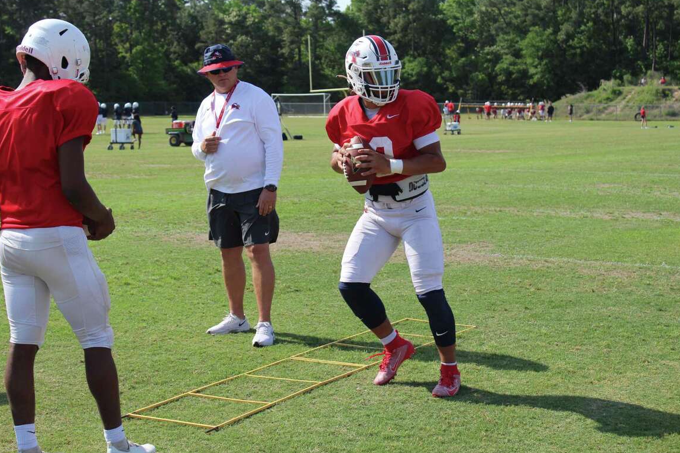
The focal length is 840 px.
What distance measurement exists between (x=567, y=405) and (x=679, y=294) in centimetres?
331

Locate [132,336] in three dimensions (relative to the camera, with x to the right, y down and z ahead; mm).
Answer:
(-1638, 869, 6608)

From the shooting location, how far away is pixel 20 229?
155 inches

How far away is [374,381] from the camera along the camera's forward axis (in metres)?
5.46

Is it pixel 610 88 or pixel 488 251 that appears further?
pixel 610 88

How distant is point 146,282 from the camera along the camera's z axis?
8.60 metres

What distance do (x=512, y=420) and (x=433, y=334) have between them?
75 centimetres

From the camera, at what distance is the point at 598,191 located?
15.5 metres

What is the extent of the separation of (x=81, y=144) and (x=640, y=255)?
24.1ft

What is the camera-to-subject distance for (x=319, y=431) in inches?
180

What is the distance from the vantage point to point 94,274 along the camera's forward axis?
13.2 feet

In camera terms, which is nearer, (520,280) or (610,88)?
(520,280)

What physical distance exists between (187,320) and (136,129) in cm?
2660

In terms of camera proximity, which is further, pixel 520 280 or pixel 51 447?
pixel 520 280

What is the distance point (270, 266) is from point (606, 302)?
119 inches

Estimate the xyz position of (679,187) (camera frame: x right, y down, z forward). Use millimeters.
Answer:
(6525, -757, 16108)

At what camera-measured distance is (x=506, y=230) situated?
11392 mm

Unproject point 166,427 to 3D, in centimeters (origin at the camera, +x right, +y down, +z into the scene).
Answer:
(-97, 113, 470)

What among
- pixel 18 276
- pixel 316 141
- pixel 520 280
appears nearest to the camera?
pixel 18 276

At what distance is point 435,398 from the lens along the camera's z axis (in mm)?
5117

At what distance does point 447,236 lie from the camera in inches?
436

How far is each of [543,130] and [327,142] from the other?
1617 cm

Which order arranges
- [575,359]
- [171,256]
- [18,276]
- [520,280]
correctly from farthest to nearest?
[171,256]
[520,280]
[575,359]
[18,276]
